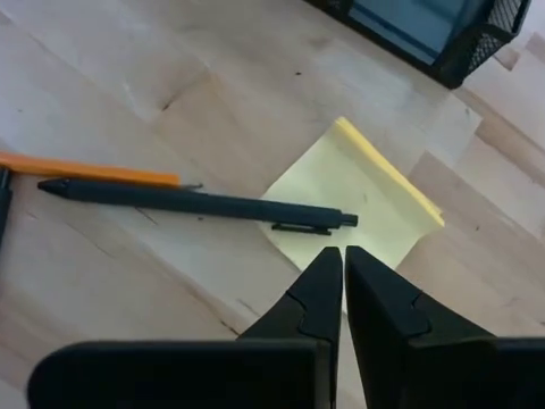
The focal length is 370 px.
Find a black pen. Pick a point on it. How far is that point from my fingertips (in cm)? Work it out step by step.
Where the fingertips would meet: pixel (351, 266), depth ≈ 10.9 cm
Black pen: pixel (295, 217), depth ≈ 18.2 cm
Ahead = object depth - fingertip depth = 18.2 - 10.9 = 7.3 cm
Right of the fingertips ≈ -2.0 cm
Down from the fingertips ≈ -1.2 cm
Total distance = √(ahead² + right² + down²) = √(7.3² + (-2.0)² + (-1.2)²) = 7.7 cm
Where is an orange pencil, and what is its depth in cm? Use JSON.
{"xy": [23, 164], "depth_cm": 15.9}
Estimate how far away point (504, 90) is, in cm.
24.1
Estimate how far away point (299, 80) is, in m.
0.206
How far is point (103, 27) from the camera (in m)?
0.185
